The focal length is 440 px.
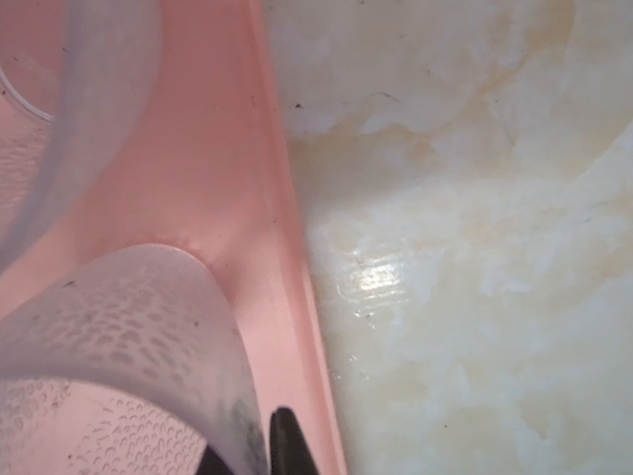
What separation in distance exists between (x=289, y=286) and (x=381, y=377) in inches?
1.99

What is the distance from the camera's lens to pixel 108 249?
0.451ft

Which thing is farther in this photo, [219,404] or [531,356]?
[531,356]

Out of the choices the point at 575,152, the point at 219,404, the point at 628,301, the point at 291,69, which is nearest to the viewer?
the point at 219,404

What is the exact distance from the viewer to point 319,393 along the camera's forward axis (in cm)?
16.5

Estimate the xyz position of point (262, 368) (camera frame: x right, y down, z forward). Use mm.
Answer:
(-21, 43, 160)

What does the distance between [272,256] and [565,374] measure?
12.0 centimetres

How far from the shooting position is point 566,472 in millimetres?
201

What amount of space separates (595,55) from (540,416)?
0.409 ft

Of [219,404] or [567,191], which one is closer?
[219,404]

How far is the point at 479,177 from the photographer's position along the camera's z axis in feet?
0.50

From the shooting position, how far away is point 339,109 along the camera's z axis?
138mm

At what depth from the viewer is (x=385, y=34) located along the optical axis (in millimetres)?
133

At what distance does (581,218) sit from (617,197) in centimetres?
1.3

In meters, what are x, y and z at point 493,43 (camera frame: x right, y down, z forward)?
(0.054, -0.057, 0.140)

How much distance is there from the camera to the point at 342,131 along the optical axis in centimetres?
14.0

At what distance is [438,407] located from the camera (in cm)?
18.1

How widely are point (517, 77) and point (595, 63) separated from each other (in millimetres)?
25

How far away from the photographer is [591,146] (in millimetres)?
156

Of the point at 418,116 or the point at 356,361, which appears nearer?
the point at 418,116

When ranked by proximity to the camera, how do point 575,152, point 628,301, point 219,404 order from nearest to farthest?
point 219,404
point 575,152
point 628,301

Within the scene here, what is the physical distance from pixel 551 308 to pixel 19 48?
196 mm

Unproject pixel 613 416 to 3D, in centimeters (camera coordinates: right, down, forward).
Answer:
(11.1, 6.2, 19.4)
